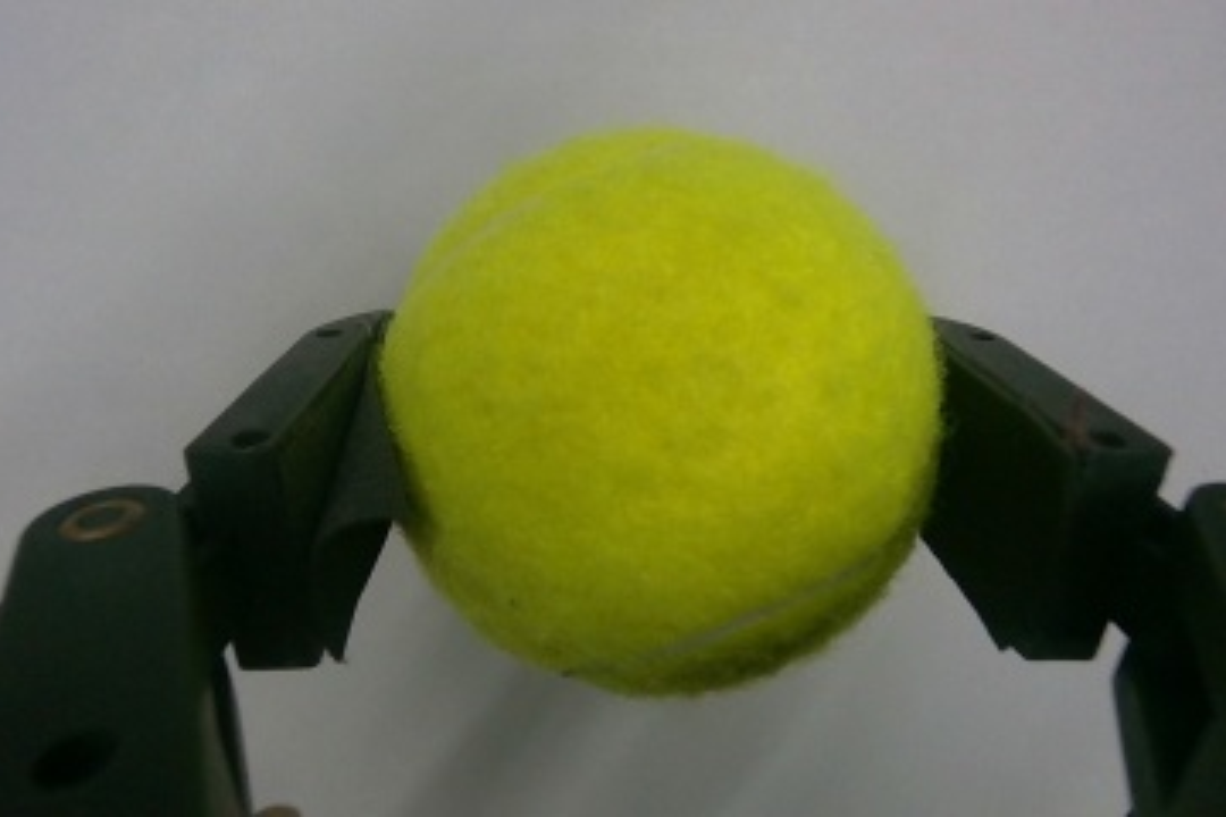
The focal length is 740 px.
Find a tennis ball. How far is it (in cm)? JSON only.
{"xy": [662, 365], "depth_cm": 7.4}
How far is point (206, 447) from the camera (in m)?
0.073
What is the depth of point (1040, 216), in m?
0.157
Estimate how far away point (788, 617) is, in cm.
8.0
